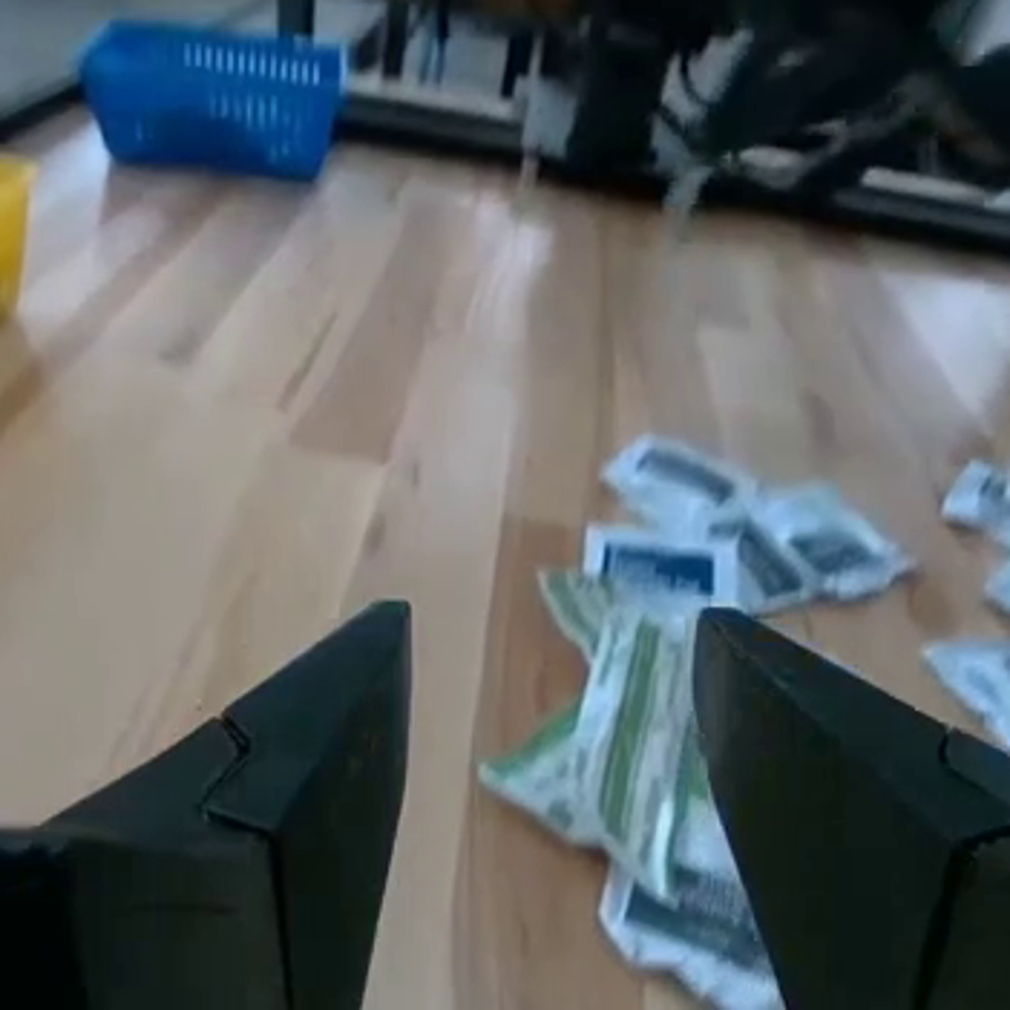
[request] how long is the thing, the blue bin @ (211, 99)
A. 14.2 cm
B. 3.0 cm
C. 6.6 cm
D. 30.9 cm
[reply] A. 14.2 cm
[request] Tell me the distance from the camera to the blue bin @ (211, 99).
A. 81.6 cm
B. 54.5 cm
[reply] B. 54.5 cm
